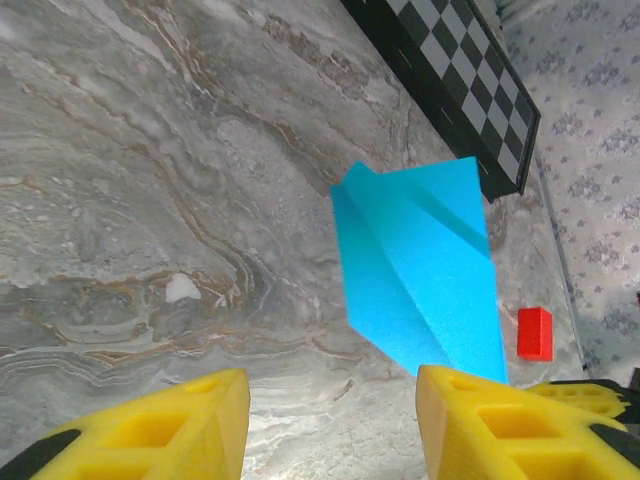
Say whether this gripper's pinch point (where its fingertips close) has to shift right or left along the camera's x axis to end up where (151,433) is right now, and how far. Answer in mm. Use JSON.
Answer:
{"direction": "left", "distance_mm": 34}

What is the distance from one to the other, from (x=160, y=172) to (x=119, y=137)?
0.031 m

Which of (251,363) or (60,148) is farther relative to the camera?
(251,363)

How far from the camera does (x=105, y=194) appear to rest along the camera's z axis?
8.93 inches

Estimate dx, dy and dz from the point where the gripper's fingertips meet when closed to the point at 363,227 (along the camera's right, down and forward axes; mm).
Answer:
(22, -43, 143)

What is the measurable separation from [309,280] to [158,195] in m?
0.125

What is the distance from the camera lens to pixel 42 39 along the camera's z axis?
0.222 m

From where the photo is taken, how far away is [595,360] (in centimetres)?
65.1

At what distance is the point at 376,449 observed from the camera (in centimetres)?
31.4

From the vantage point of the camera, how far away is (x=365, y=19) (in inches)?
15.89

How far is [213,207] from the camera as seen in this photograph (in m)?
0.268

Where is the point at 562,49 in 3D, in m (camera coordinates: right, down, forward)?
(0.402, -0.324, 0.657)

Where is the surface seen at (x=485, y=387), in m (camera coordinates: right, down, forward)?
(0.031, 0.029, 0.076)

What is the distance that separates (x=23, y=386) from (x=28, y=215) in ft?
0.279

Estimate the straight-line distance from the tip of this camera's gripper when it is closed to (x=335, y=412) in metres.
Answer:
0.225

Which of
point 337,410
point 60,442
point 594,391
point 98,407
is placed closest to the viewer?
point 60,442

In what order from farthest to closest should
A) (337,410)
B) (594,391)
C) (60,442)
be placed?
1. (337,410)
2. (594,391)
3. (60,442)

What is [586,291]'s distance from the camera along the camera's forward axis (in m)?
0.656

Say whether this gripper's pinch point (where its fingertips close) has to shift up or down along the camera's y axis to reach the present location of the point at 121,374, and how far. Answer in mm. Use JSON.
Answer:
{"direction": "down", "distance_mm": 38}

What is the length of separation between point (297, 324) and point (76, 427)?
22.9 centimetres

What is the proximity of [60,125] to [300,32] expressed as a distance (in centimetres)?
22.4

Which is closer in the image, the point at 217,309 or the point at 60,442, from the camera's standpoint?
the point at 60,442

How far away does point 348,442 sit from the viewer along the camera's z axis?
0.978ft

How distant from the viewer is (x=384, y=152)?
15.57 inches

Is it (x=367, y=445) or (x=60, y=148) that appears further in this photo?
(x=367, y=445)

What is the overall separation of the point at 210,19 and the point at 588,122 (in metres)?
0.619

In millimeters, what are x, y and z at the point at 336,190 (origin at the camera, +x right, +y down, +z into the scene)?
(7, -30, 239)
